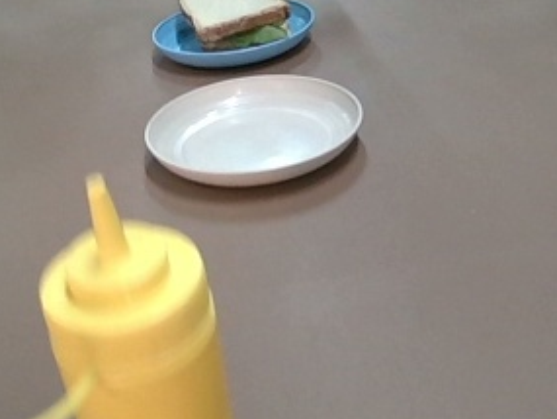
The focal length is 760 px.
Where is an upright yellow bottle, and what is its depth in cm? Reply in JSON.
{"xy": [149, 414], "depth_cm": 25.6}
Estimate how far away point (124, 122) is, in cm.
78.2
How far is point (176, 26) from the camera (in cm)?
96.4
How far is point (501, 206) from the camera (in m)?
0.567
